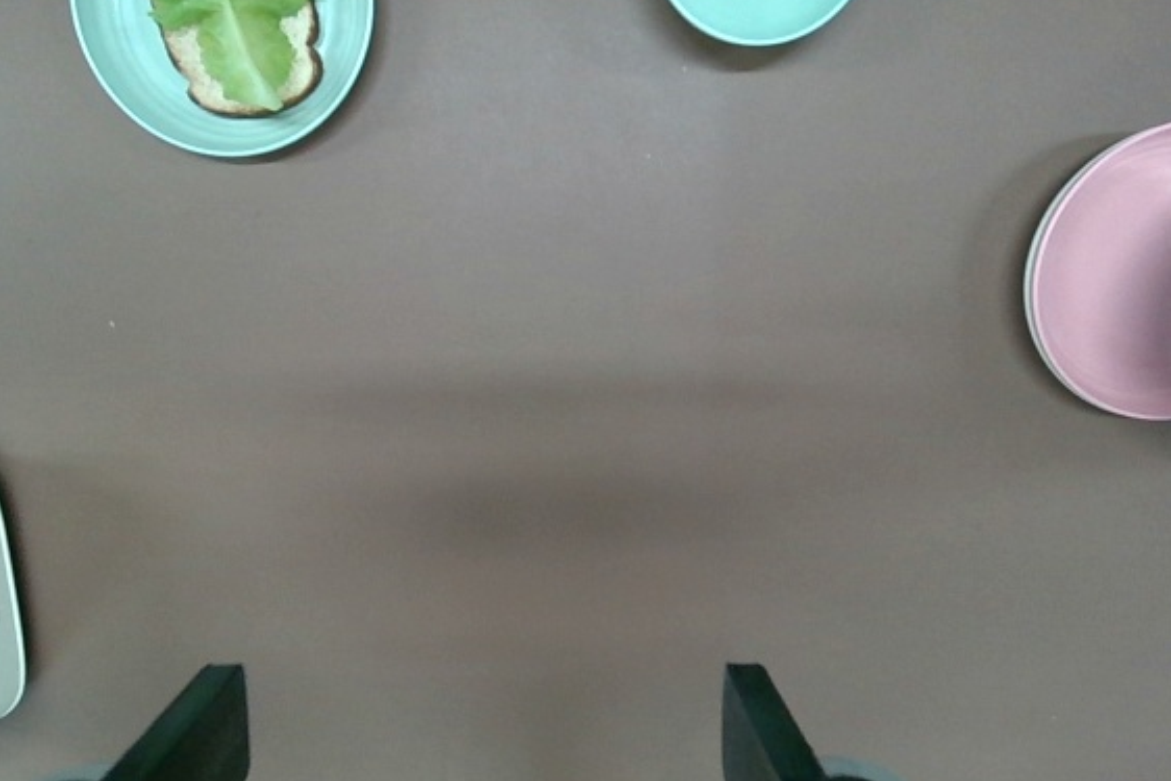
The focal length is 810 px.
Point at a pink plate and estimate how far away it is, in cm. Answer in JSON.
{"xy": [1111, 265], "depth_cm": 53.9}
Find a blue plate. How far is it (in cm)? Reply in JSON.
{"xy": [136, 71], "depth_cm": 54.1}
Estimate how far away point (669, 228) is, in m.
0.557
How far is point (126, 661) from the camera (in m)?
0.644
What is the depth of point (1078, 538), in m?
0.589
